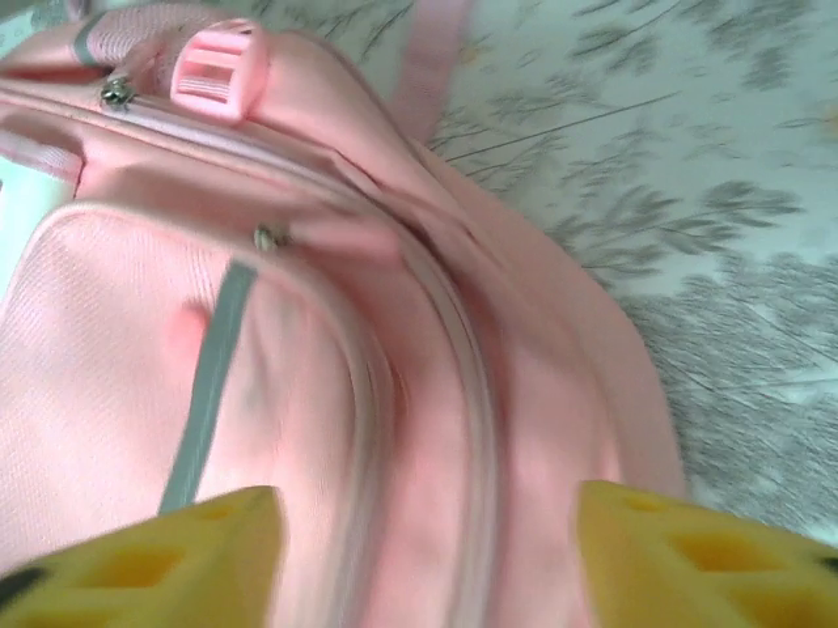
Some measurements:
Operator: If the gripper were directly over the grey-green trim strip at (223,334) but should be over the pink strap at (440,20), which way should it shift to correct the error, right or left?
Robot: right
Operator: In a depth visualization where nearer surfaces are drawn brighter, which would appear brighter, the pink strap at (440,20) or the grey-green trim strip at (223,334)?
Robot: the grey-green trim strip
Operator: If the column index for the pink strap at (440,20) were accidentally copied from the pink buckle at (219,77), would it be too large or too small, with columns numbered left to right?
Robot: too small
